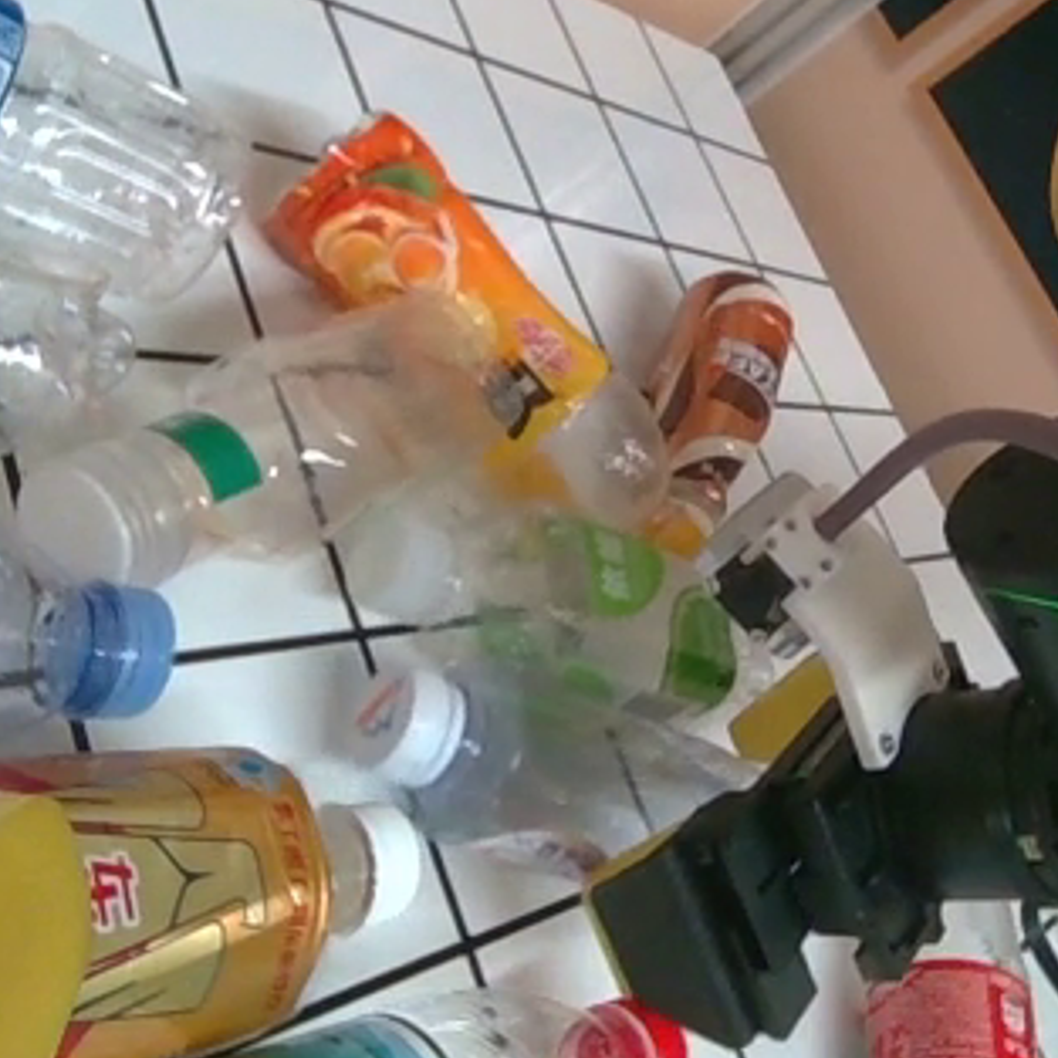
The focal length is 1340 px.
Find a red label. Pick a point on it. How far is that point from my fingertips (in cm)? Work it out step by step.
Where the fingertips would meet: pixel (740, 866), depth ≈ 9.4 cm
Red label: pixel (954, 1022), depth ≈ 47.2 cm
Ahead = object depth − fingertip depth = 47.2 − 9.4 = 37.8 cm
Right of the fingertips ≈ 8.2 cm
Down from the fingertips ≈ 19.4 cm
Distance = √(ahead² + right² + down²) = √(37.8² + 8.2² + 19.4²) = 43.3 cm
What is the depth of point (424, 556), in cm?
46.4
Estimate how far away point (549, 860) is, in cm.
43.2
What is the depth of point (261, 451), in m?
0.39
